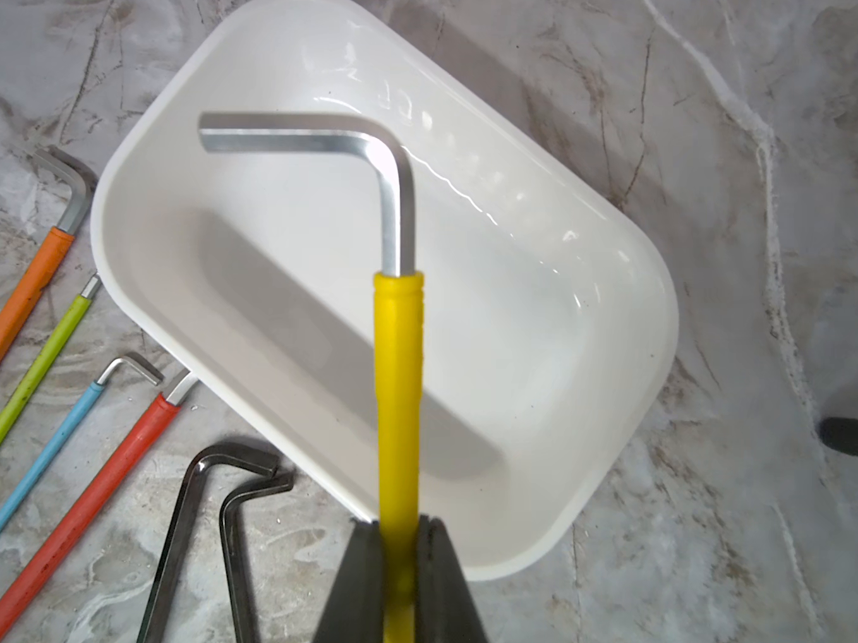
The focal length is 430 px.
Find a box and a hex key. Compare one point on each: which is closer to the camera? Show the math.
Box: pixel (591, 292), depth ≈ 23.1 cm
Hex key: pixel (398, 351), depth ≈ 7.6 cm
Comparison: 7.6 < 23.1
Closer: hex key
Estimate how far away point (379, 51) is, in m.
0.208
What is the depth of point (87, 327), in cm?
24.7
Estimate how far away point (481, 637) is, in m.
0.063
